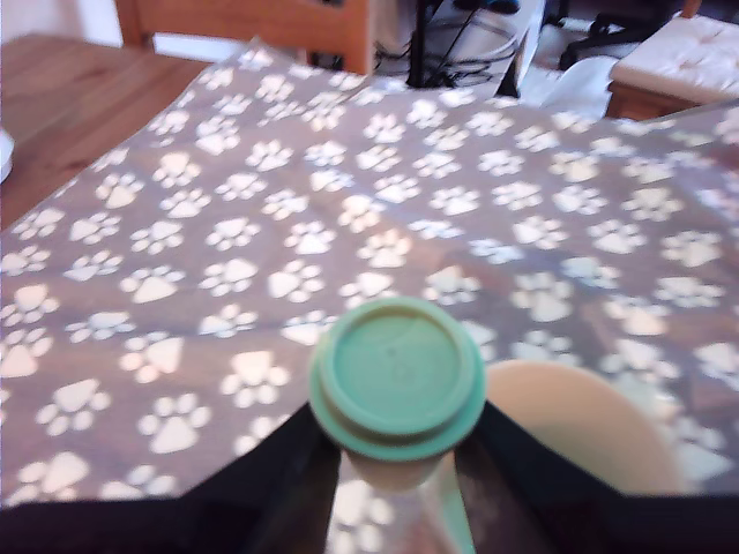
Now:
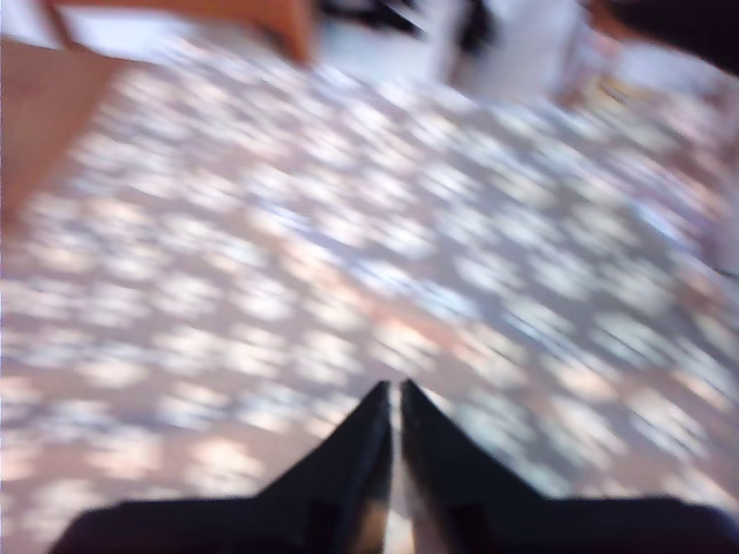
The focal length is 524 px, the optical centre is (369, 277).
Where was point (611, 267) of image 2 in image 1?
[662, 232]
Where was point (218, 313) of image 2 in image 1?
[262, 248]
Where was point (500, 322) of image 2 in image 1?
[551, 270]
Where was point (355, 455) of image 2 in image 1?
on the gripper
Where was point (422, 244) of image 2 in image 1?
[468, 205]
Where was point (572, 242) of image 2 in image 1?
[620, 211]
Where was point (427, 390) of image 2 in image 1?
[476, 324]
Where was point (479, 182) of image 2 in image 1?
[525, 161]
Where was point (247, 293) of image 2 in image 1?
[292, 234]
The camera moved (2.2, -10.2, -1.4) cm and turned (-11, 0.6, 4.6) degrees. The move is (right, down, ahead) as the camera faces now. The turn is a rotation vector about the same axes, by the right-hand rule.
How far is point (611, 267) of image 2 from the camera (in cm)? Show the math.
Match in image 1: (662, 232)
Lens distortion: small
Without the rotation = (662, 232) rotated by (11, -0.6, -4.6) degrees = (658, 104)
Disparity in y = 104 − 267 = -163 px
Pixels from centre = 104 − 277 = -173 px
Depth = (focal length × move down − pixels from centre × move ahead) / disparity = (524 × (-10.2) − (-173) × (-1.4)) / (-163) = (-5344.8 − 242.2) / (-163) = -5587 / (-163) = 34.3 cm
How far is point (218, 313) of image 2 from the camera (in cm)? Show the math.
Match in image 1: (262, 248)
Lens distortion: small
Without the rotation = (262, 248) rotated by (11, -0.6, -4.6) degrees = (247, 154)
Disparity in y = 154 − 313 = -159 px
Pixels from centre = 154 − 277 = -123 px
Depth = (focal length × move down − pixels from centre × move ahead) / disparity = (524 × (-10.2) − (-123) × (-1.4)) / (-159) = (-5344.8 − 172.2) / (-159) = -5517 / (-159) = 34.7 cm
